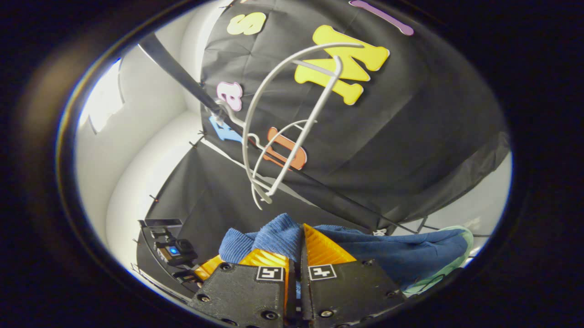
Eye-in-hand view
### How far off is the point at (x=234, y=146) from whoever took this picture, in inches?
42.8 inches

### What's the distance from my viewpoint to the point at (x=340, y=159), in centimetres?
75.0 centimetres

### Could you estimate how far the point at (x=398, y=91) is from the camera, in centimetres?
36.4 centimetres

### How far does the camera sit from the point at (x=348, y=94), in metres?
0.475 metres

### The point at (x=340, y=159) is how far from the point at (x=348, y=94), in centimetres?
38.9 centimetres

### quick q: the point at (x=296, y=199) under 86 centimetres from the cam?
nope

